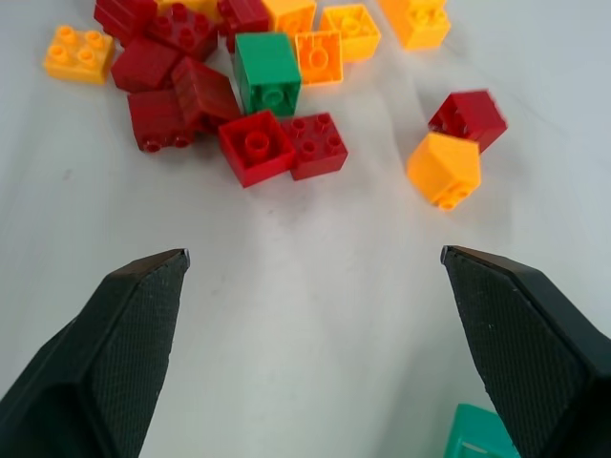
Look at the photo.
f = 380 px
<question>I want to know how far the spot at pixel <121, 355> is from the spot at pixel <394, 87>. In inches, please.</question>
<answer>9.8 in</answer>
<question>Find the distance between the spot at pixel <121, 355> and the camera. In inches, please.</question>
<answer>2.5 in</answer>
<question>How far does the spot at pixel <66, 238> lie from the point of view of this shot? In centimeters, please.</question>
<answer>18.8 cm</answer>
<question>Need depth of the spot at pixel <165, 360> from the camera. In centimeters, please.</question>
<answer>8.5 cm</answer>
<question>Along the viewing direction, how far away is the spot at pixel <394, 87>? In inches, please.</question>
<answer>10.2 in</answer>
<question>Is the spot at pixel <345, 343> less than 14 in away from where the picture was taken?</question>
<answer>yep</answer>
